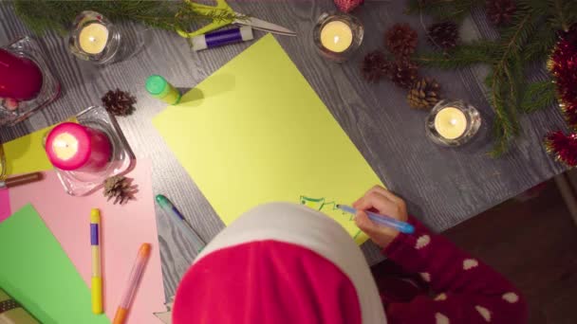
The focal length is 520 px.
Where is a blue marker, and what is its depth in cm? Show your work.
Pixel: (382, 220)
Edges: (337, 205), (414, 230)
Span in the image = √((414 − 337)² + (230 − 205)²) = 81 px
Physical span ≈ 10.5 cm
Depth = focal length × physical span ÷ span in the image = 520 × 10.5 ÷ 81 = 67.4 cm
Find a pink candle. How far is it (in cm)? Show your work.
Pixel: (78, 148)
Edges: (46, 142), (111, 153)
Span in the image = √((111 − 46)² + (153 − 142)²) = 66 px
Physical span ≈ 8.5 cm
Depth = focal length × physical span ÷ span in the image = 520 × 8.5 ÷ 66 = 67.0 cm
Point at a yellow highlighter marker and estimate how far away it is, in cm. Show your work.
Pixel: (96, 261)
Edges: (94, 208), (97, 313)
Span in the image = √((97 − 94)² + (313 − 208)²) = 105 px
Physical span ≈ 14.7 cm
Depth = focal length × physical span ÷ span in the image = 520 × 14.7 ÷ 105 = 72.8 cm
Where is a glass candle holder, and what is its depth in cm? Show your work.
Pixel: (100, 171)
Edges: (81, 195), (114, 117)
Span in the image = √((114 − 81)² + (195 − 117)²) = 85 px
Physical span ≈ 12.2 cm
Depth = focal length × physical span ÷ span in the image = 520 × 12.2 ÷ 85 = 74.6 cm
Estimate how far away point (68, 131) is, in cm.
66.5
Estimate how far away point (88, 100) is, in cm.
74.4
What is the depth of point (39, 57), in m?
0.746
